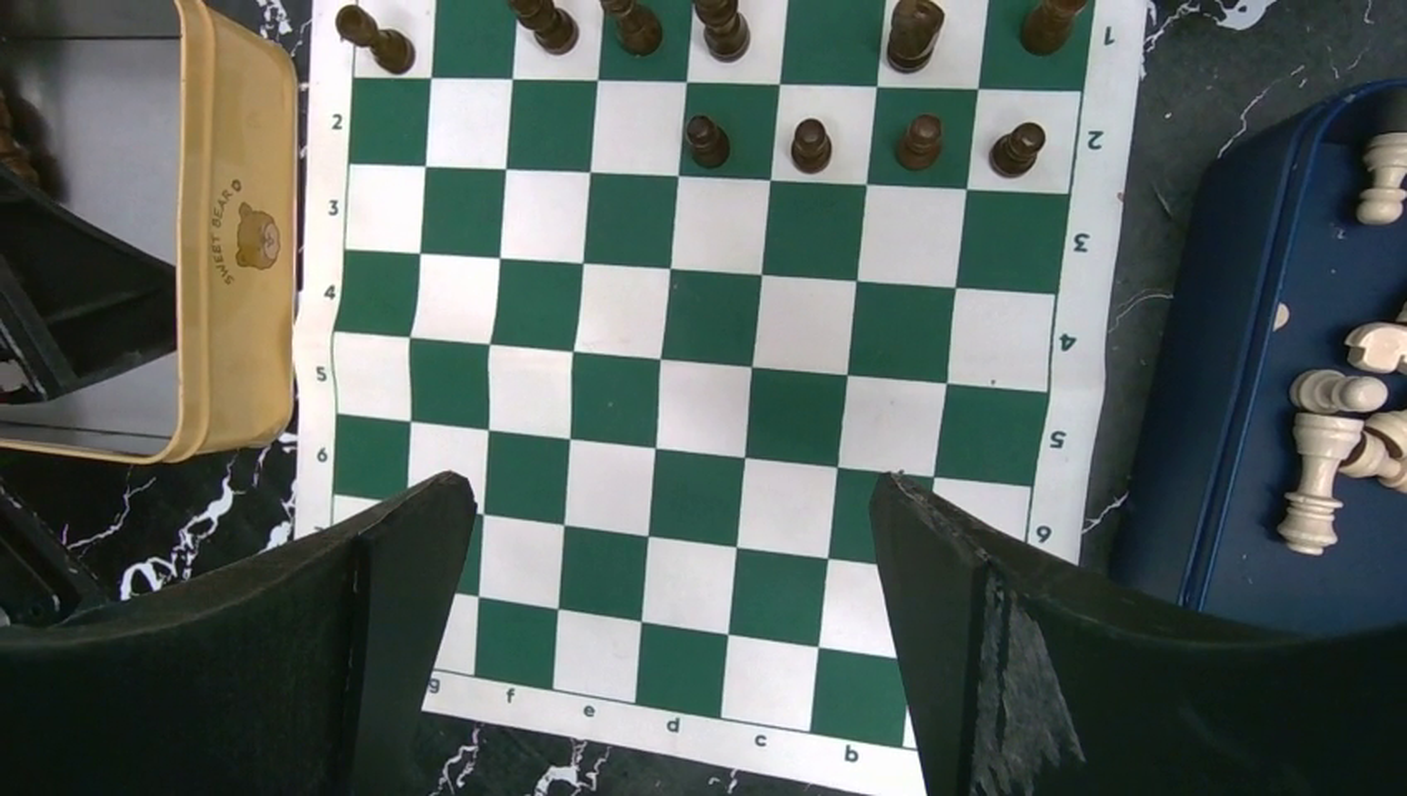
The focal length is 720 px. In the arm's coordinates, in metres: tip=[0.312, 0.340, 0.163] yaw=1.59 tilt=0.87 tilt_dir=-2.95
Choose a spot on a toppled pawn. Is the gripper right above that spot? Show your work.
Toppled pawn: at (1017, 145)
Going straight down, the gripper lands at: (752, 442)
Gap right in the picture ≈ 0.094 m
Gap up in the picture ≈ 0.103 m
Picture right, in the arm's axes = (cos(yaw), sin(yaw)) = (cos(1.59), sin(1.59)) = (-0.019, 1.000)
Picture up, in the arm's axes = (-sin(yaw), cos(yaw)) = (-1.000, -0.019)
Move = gap right · picture right + gap up · picture up = 0.094 · (-0.019, 1.000) + 0.103 · (-1.000, -0.019) = (-0.105, 0.092) m
New position = tip + move = (0.312, 0.340) + (-0.105, 0.092) = (0.207, 0.432) m
Length of the move = √((-0.105)² + 0.092²) = 0.140 m
Lined up (within 0.02 m)? 0.140 ≥ 0.02, so no
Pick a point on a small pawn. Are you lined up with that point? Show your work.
Small pawn: at (1326, 393)
Going straight down, the gripper lands at: (752, 442)
Gap right in the picture ≈ 0.197 m
Gap up in the picture ≈ 0.019 m
Picture right, in the arm's axes = (cos(yaw), sin(yaw)) = (cos(1.59), sin(1.59)) = (-0.019, 1.000)
Picture up, in the arm's axes = (-sin(yaw), cos(yaw)) = (-1.000, -0.019)
Move = gap right · picture right + gap up · picture up = 0.197 · (-0.019, 1.000) + 0.019 · (-1.000, -0.019) = (-0.023, 0.197) m
New position = tip + move = (0.312, 0.340) + (-0.023, 0.197) = (0.289, 0.537) m
Length of the move = √((-0.023)² + 0.197²) = 0.198 m
Lined up (within 0.02 m)? 0.198 ≥ 0.02, so no
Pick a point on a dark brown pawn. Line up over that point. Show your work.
Dark brown pawn: at (394, 50)
Going straight down, the gripper lands at: (752, 442)
Gap right in the picture ≈ -0.147 m
Gap up in the picture ≈ 0.162 m
Picture right, in the arm's axes = (cos(yaw), sin(yaw)) = (cos(1.59), sin(1.59)) = (-0.019, 1.000)
Picture up, in the arm's axes = (-sin(yaw), cos(yaw)) = (-1.000, -0.019)
Move = gap right · picture right + gap up · picture up = -0.147 · (-0.019, 1.000) + 0.162 · (-1.000, -0.019) = (-0.159, -0.150) m
New position = tip + move = (0.312, 0.340) + (-0.159, -0.150) = (0.153, 0.190) m
Length of the move = √((-0.159)² + (-0.150)²) = 0.219 m
Lined up to begin with (within 0.02 m)? 0.219 ≥ 0.02, so no
